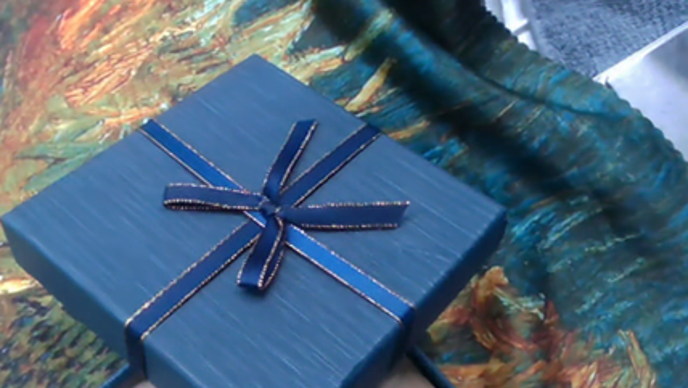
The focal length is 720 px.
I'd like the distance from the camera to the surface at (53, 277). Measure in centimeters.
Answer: 28.3
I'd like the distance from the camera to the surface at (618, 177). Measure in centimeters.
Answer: 37.9
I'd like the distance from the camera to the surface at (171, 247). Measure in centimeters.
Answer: 28.2
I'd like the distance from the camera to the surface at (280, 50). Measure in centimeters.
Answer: 40.0
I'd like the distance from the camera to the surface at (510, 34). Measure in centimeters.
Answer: 40.4
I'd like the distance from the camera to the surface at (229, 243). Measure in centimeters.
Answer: 28.5
